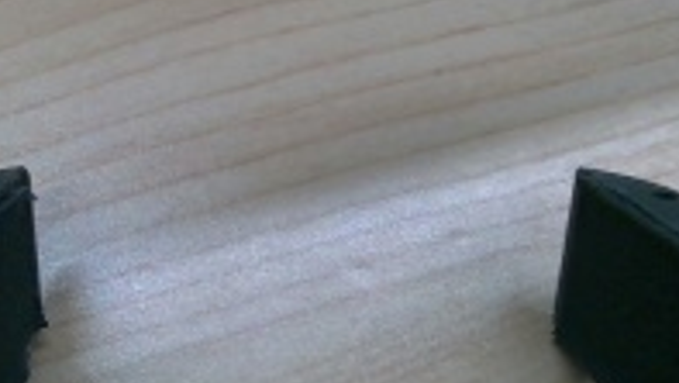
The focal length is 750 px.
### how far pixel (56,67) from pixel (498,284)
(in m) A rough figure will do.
0.08 m.

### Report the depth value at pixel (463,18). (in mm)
134 mm.

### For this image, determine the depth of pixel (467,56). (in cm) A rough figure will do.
13 cm.

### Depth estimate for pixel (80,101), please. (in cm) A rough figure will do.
12 cm.

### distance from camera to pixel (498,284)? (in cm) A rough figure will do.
11 cm.

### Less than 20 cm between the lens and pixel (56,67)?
Yes.

